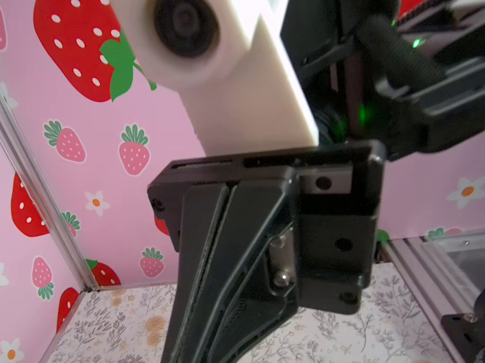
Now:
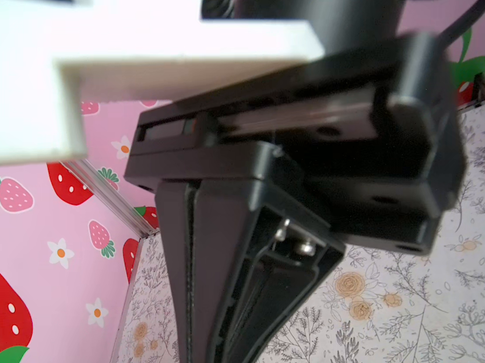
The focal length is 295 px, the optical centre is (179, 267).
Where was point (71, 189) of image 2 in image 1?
[29, 219]
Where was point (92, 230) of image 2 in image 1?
[36, 266]
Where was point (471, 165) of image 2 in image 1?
[372, 303]
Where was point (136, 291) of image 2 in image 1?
[63, 342]
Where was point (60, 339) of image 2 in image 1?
out of view
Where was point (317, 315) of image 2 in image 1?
out of view
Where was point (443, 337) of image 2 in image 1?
out of view
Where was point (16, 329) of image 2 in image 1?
out of view
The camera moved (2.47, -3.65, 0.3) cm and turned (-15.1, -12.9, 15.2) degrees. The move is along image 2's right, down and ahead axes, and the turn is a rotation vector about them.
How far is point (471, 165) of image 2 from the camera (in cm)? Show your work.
Match in image 1: (372, 303)
Lens distortion: small, but non-square pixels can throw off triangulation
Depth ≈ 41.5 cm
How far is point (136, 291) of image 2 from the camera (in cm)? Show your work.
Match in image 1: (63, 342)
Lens distortion: small, but non-square pixels can throw off triangulation
Depth ≈ 71.8 cm
